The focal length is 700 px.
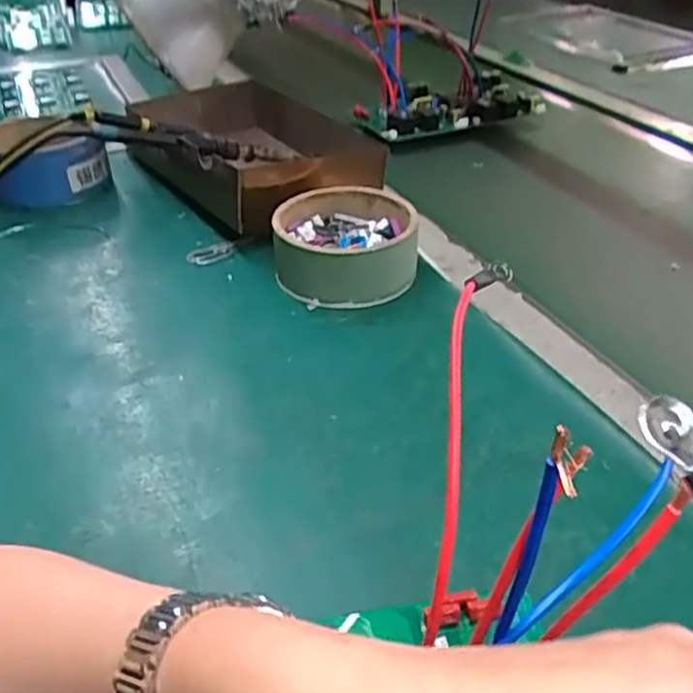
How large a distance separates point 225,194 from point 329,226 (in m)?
0.23

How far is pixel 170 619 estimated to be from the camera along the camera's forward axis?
192 millimetres

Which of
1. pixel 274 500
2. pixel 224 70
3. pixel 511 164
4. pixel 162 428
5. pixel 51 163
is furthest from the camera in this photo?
pixel 224 70

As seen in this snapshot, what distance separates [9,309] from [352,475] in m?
0.34

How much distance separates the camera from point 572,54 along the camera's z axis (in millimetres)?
1237

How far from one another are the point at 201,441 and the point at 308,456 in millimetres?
71

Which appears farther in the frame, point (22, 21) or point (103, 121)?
point (22, 21)

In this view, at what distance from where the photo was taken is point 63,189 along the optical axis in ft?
2.46

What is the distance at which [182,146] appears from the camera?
718mm

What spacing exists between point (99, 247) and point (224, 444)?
1.032 ft

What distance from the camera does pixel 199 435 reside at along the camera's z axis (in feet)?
1.50

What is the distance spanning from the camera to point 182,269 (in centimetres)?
62.7

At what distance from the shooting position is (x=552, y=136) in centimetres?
91.7

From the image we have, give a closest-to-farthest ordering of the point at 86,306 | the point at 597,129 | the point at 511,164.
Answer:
the point at 86,306 < the point at 511,164 < the point at 597,129

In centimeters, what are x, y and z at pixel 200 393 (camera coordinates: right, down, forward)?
(-10.3, 3.3, 49.4)

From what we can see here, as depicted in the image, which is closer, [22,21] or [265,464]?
[265,464]

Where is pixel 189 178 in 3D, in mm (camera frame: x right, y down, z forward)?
(-176, -188, 785)

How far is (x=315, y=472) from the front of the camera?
0.42m

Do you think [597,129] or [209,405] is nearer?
[209,405]

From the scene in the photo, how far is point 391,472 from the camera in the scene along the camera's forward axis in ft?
1.39

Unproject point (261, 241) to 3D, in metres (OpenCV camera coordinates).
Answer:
(-0.081, -0.100, 0.668)

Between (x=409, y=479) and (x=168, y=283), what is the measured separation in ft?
0.99

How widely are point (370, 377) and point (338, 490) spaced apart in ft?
0.37
